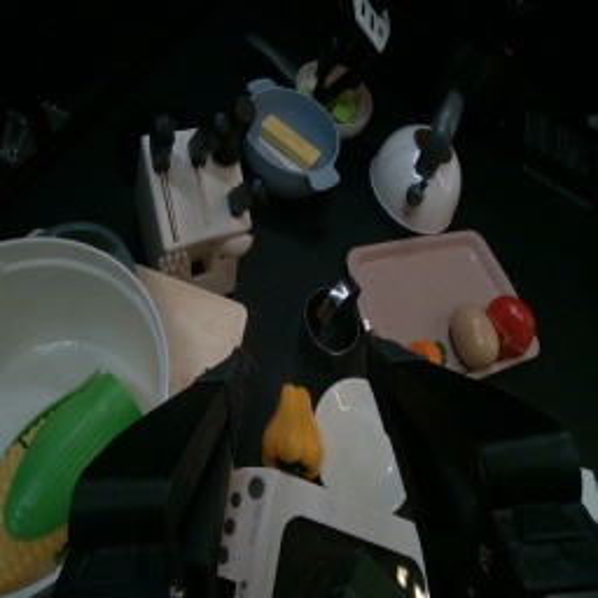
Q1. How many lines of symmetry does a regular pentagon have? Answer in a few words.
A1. Five lines

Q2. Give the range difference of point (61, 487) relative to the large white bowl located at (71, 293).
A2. -4.2cm

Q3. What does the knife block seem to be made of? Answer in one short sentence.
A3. The knife block seems to be made of light-coloured wood.

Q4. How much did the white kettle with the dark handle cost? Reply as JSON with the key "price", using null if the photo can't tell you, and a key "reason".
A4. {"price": null, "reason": "The photo does not show what the kettle cost."}

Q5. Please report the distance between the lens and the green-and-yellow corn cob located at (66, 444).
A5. 15.4cm

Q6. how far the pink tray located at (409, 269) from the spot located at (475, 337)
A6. 10.1cm

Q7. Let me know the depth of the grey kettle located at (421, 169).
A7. 43.9cm

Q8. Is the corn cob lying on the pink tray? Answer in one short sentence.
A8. No, the corn cob is not on the pink tray.

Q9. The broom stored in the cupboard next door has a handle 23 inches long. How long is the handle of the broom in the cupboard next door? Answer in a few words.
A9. 23 inches

